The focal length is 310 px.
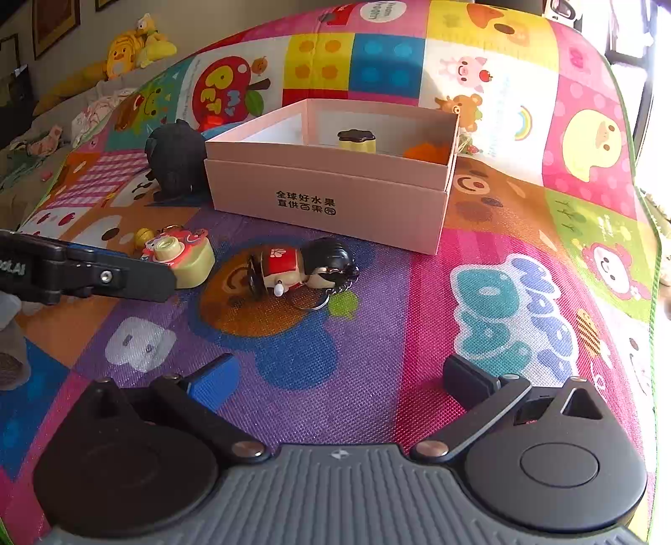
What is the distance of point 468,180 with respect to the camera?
1.018 ft

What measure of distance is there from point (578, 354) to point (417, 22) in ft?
1.494

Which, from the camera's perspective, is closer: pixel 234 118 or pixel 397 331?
pixel 397 331

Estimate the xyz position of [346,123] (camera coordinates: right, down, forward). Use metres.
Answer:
(0.010, -0.203, 0.364)

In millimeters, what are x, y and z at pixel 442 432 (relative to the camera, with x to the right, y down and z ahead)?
(24, 34, 63)

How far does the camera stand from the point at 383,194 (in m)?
0.200

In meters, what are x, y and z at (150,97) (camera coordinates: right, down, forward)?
(-0.358, -0.352, 0.437)

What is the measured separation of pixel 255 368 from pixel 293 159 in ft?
0.470

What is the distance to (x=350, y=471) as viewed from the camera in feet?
0.164

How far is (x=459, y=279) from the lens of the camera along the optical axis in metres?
0.198

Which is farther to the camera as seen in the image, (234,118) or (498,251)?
(234,118)

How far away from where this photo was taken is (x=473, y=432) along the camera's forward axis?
2.45 inches

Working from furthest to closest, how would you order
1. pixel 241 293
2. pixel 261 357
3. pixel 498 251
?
1. pixel 498 251
2. pixel 241 293
3. pixel 261 357

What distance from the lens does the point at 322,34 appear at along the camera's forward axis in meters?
0.356

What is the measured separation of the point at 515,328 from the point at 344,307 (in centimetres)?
10.4

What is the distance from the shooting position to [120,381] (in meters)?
0.143

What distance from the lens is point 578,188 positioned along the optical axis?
35.5 centimetres

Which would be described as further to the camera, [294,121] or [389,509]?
[294,121]

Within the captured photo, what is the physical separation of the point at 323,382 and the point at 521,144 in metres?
0.428

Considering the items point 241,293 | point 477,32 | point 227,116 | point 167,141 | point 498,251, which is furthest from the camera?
point 227,116

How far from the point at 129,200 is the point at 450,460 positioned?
1.342ft

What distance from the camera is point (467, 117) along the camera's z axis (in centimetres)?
36.8

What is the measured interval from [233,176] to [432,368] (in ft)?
0.677
